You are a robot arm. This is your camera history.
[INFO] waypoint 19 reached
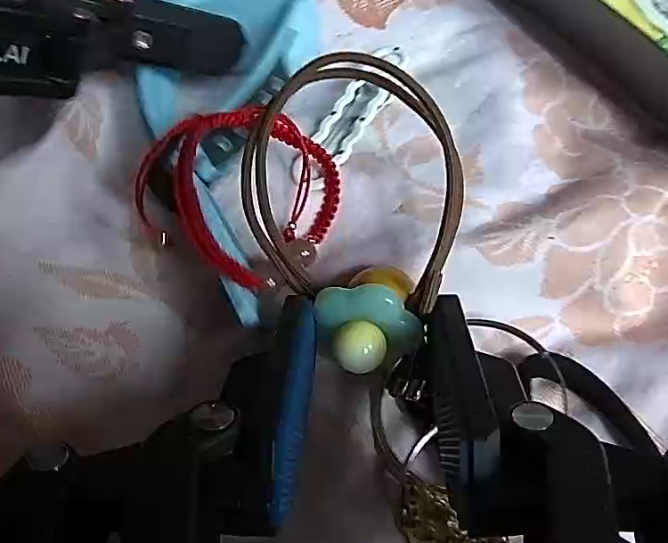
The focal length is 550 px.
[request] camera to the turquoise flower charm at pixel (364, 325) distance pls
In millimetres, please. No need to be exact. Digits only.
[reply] 117
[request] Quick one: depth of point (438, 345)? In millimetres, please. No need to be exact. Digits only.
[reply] 103
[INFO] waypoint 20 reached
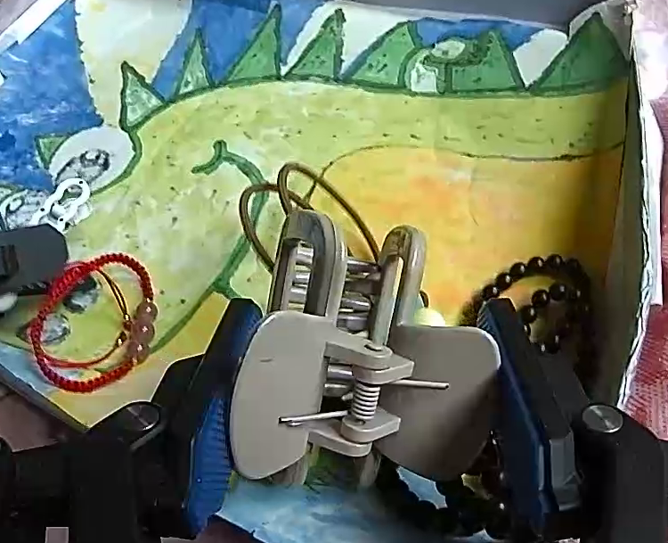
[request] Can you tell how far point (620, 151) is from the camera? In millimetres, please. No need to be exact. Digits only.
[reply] 166
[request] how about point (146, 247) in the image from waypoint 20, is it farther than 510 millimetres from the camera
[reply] no
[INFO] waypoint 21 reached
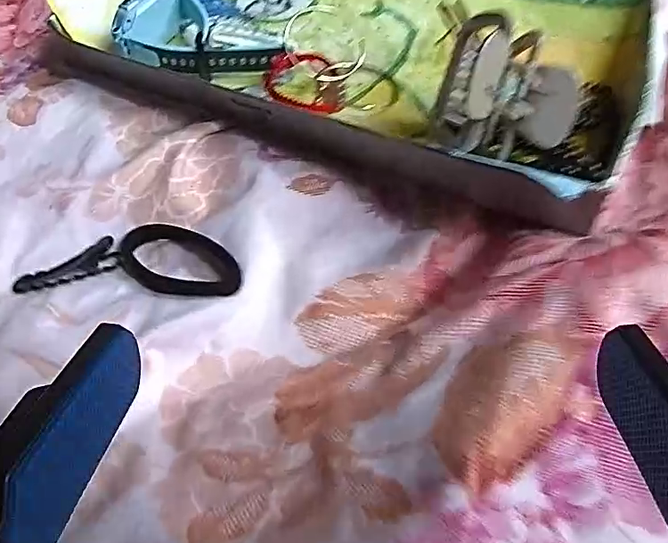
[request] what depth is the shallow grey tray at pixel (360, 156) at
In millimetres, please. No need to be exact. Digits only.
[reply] 242
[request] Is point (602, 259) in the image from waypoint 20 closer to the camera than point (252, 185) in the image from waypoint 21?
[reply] yes
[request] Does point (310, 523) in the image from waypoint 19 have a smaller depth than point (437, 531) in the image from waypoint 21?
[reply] yes
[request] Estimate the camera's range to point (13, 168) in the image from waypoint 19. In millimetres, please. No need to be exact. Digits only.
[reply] 136
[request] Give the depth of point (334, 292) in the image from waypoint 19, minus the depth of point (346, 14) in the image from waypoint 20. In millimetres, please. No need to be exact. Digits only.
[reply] -142
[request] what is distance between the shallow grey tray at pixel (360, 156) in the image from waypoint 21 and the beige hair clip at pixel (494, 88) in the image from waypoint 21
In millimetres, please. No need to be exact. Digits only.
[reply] 71
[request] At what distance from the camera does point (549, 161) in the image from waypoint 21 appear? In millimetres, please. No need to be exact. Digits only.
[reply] 204
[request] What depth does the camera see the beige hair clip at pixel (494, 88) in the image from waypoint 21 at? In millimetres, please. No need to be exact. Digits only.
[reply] 194
